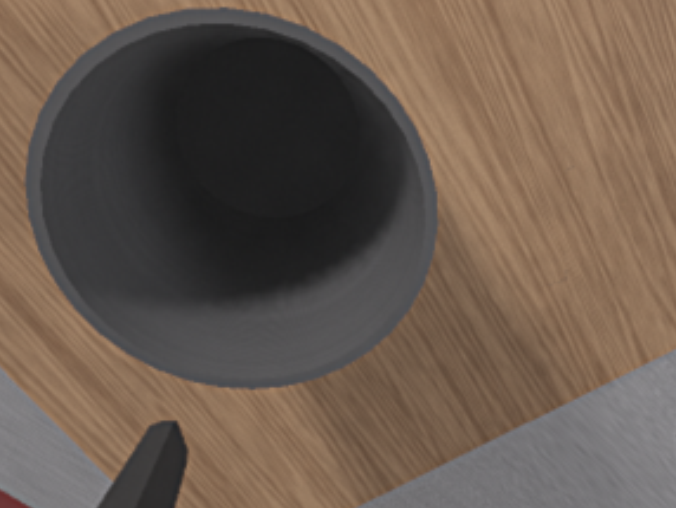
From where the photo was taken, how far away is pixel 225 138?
0.27 m

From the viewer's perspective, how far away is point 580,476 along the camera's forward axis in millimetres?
328

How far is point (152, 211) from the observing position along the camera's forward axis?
24.3 centimetres

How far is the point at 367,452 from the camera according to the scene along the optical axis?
0.32m

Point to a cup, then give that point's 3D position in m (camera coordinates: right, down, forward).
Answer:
(232, 197), at (-0.033, -0.018, 0.278)

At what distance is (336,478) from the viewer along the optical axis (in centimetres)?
32.6

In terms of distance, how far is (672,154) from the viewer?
27.4 centimetres

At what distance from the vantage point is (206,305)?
0.23m
